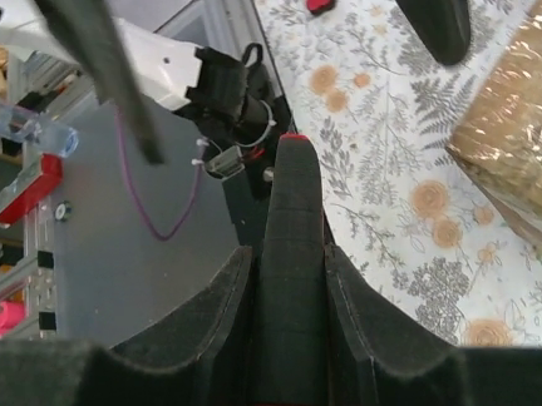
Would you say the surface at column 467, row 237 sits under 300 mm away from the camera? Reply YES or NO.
NO

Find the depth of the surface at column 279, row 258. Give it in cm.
12.4 cm

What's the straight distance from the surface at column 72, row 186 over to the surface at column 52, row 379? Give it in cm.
92.7 cm

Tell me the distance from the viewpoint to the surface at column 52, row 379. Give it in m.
0.034 m

